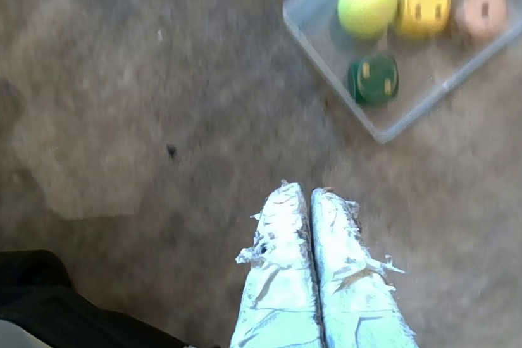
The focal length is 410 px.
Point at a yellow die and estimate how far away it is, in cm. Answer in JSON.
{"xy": [423, 14], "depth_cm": 42.9}
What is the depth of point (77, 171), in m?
0.53
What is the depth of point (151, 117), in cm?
51.2
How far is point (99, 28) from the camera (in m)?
0.49
